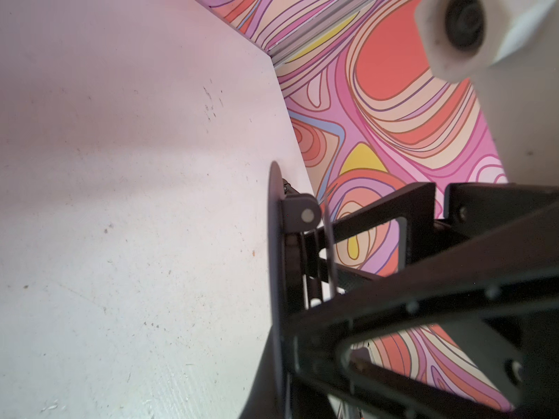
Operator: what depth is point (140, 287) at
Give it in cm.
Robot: 19.5 centimetres
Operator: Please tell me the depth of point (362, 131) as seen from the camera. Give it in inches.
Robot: 23.1 inches
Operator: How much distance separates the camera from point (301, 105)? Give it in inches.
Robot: 25.6 inches
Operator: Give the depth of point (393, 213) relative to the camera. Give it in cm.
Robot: 12.6 centimetres
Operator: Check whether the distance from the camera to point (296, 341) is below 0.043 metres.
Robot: No
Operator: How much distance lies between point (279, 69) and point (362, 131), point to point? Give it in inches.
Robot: 11.4 inches
